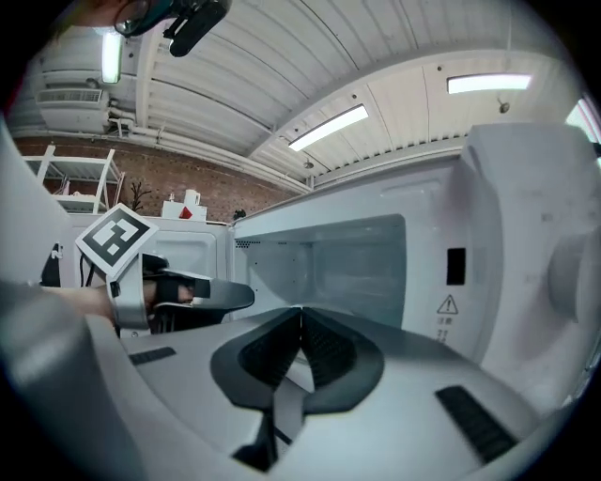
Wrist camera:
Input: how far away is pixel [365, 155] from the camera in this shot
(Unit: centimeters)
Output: Depth: 242.4 cm.
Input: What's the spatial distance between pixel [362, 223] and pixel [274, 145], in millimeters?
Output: My estimate is 2675 mm.
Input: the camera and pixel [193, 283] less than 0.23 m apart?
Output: Yes.
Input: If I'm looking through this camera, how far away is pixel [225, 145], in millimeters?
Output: Somewhere near 2077 mm.
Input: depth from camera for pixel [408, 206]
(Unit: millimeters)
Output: Roughly 68 mm from the viewpoint.
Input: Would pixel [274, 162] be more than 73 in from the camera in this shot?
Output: Yes.
